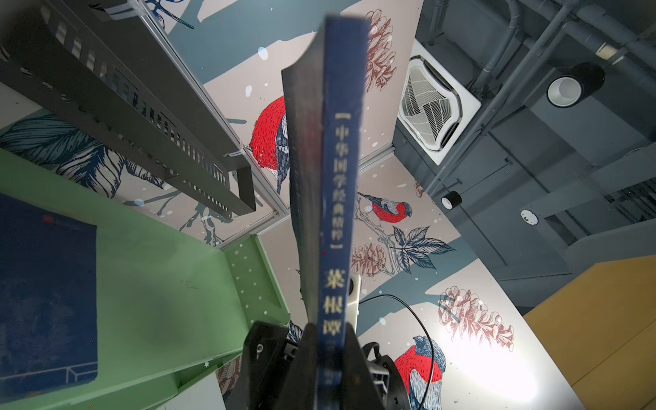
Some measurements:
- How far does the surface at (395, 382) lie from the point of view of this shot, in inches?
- 9.9 in
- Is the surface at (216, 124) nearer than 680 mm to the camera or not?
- Yes
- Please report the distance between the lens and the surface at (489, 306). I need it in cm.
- 74.5 cm
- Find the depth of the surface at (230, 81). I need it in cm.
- 43.8 cm
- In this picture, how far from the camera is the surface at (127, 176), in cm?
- 48.0 cm
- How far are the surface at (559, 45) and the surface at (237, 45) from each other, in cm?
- 201.1 cm
